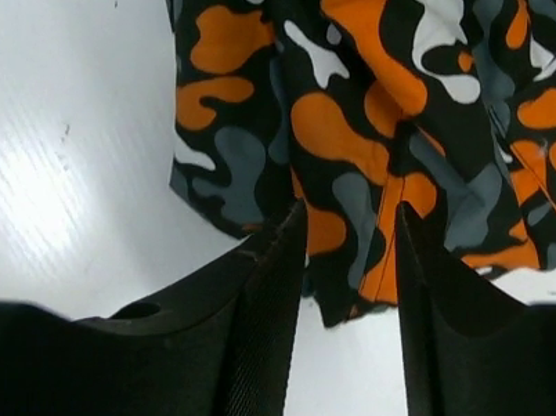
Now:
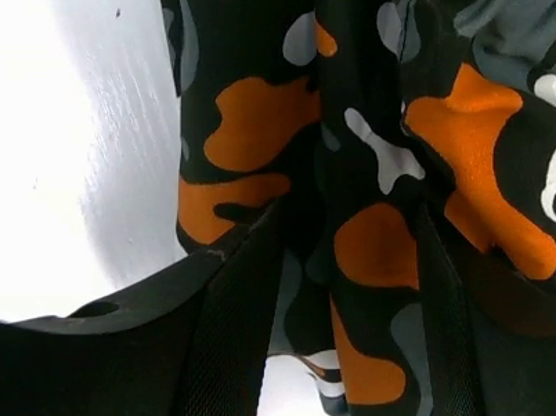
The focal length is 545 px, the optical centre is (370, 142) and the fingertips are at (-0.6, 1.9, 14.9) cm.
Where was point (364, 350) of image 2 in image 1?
[316, 206]
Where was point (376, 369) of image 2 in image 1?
[325, 221]
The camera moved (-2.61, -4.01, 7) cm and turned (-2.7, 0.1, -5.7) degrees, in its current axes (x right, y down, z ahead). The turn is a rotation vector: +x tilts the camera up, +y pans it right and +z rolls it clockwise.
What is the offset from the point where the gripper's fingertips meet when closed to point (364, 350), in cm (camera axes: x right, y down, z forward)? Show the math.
In image 1: (316, 206)
Lens distortion: small
Without the rotation = (316, 206) rotated by (2.7, -0.1, 5.7) degrees = (310, 174)
Parallax in y = 174 - 350 = -176 px
Pixels from centre = 174 - 142 = 32 px
Depth = (focal length × move down - pixels from centre × move ahead) / parallax = (545 × (-4.01) - 32 × 7) / (-176) = (-2185.45 - 224) / (-176) = -2409.45 / (-176) = 13.7 cm
Right of the camera = (x - centre x) × depth / focal length = (364 - 370) × 13.7 / 545 = -0.2 cm
Down from the camera = (y - centre y) × depth / focal length = (350 - 142) × 13.7 / 545 = 5.2 cm
Offset = (right, down, depth) - fingertips = (-0.2, 5.2, 13.7) - (-0.6, 1.9, 14.9) = (0.4, 3.3, -1.2) cm
Would the fingertips close on that exact spot? maybe
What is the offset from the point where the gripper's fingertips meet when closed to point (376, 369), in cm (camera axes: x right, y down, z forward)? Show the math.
In image 1: (325, 221)
Lens distortion: small
Without the rotation = (325, 221) rotated by (2.7, -0.1, 5.7) degrees = (318, 190)
Parallax in y = 190 - 369 = -179 px
Pixels from centre = 190 - 142 = 48 px
Depth = (focal length × move down - pixels from centre × move ahead) / parallax = (545 × (-4.01) - 48 × 7) / (-179) = (-2185.45 - 336) / (-179) = -2521.45 / (-179) = 14.1 cm
Right of the camera = (x - centre x) × depth / focal length = (376 - 370) × 14.1 / 545 = 0.2 cm
Down from the camera = (y - centre y) × depth / focal length = (369 - 142) × 14.1 / 545 = 5.9 cm
Offset = (right, down, depth) - fingertips = (0.2, 5.9, 14.1) - (-0.6, 1.9, 14.9) = (0.8, 4.0, -0.8) cm
Would the fingertips close on that exact spot? no
